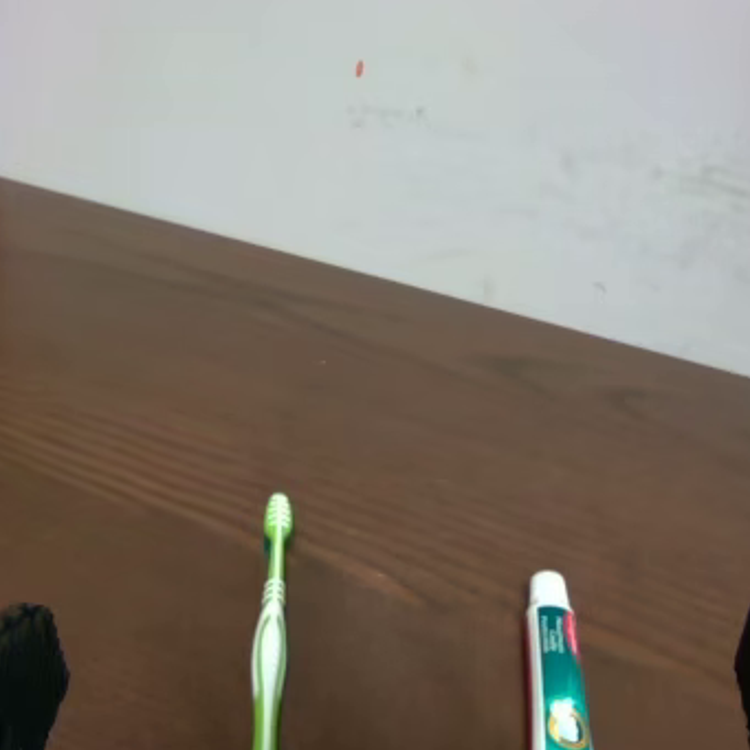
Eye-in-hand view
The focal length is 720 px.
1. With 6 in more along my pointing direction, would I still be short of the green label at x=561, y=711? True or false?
false
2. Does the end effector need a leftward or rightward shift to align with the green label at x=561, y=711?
Going by the photo, right.
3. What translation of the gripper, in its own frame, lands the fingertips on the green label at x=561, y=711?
Move 2.7 in right, 6.2 in down and 4.6 in forward.
